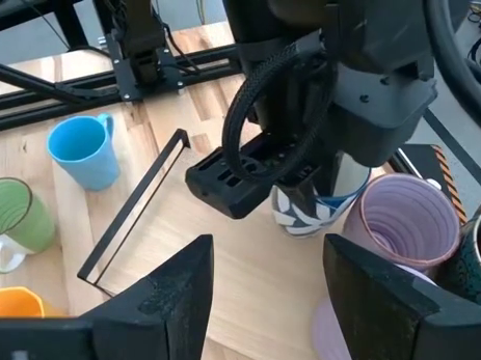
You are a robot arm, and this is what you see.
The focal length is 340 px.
### Hooking the orange mug at (10, 302) and towing it leftward across the picture would take it which way, toward the centre or away from the centre?
away from the centre

### If the camera image were accidentally flipped horizontally twice, which side of the gripper would the orange mug at (10, 302) be on, left or right?
left

